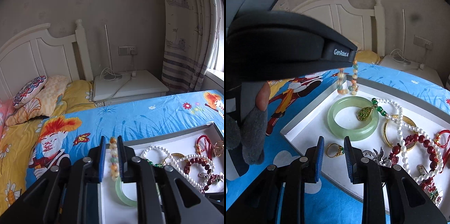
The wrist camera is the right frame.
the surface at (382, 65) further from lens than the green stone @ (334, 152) yes
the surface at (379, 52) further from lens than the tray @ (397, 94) yes
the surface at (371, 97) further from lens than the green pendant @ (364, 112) yes
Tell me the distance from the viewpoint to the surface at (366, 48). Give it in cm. 85.7cm or so.
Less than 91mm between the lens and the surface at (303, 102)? no
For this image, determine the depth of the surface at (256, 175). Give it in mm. Somewhere near 116mm.
